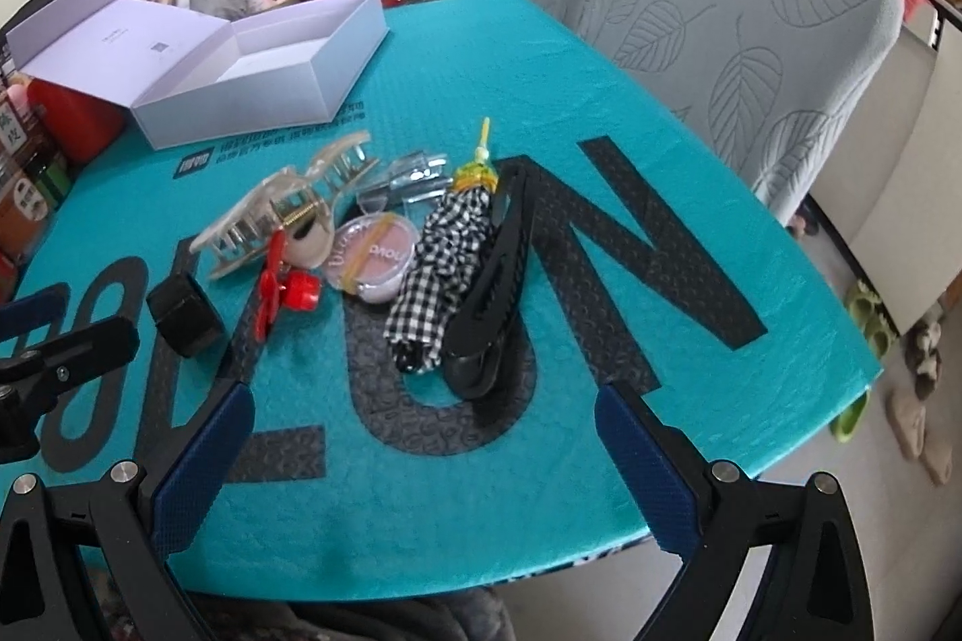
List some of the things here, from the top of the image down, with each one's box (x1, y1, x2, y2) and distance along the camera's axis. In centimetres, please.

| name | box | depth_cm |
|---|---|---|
| clear plastic hair clip | [191, 131, 379, 280] | 20.4 |
| black hair clip | [442, 164, 535, 400] | 14.7 |
| round pink powder compact | [323, 213, 420, 304] | 20.6 |
| red plastic clip | [253, 230, 321, 343] | 19.4 |
| small black box | [146, 273, 224, 358] | 17.2 |

